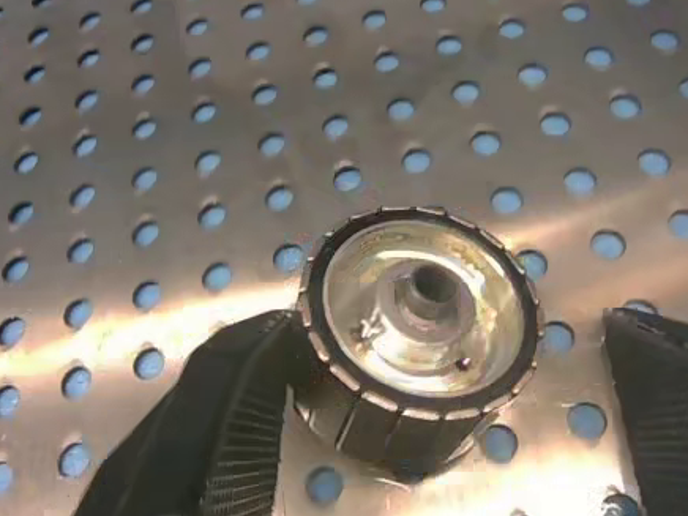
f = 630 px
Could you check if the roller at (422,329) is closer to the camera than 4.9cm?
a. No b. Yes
a. No
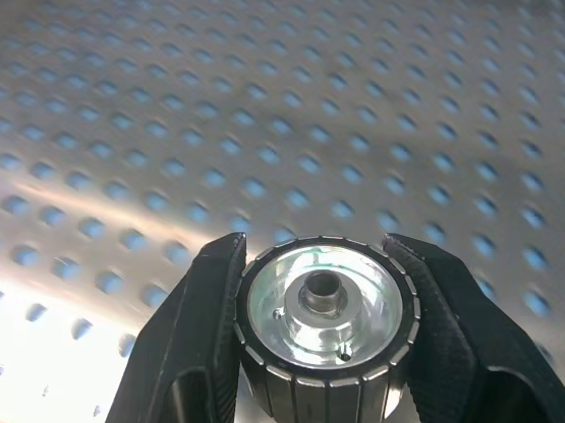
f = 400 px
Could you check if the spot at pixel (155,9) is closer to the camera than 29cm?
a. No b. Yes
b. Yes
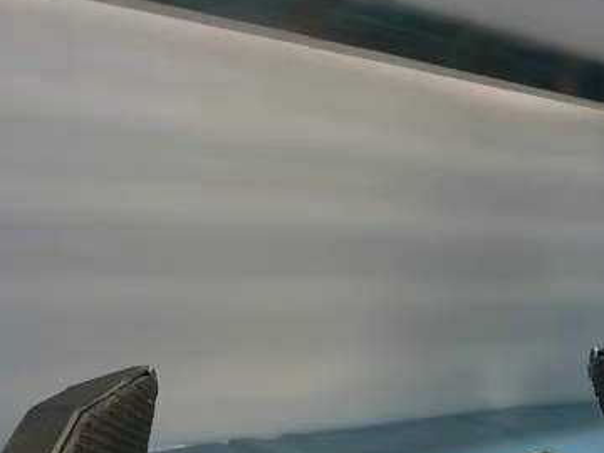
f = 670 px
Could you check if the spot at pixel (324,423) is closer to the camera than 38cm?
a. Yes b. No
b. No
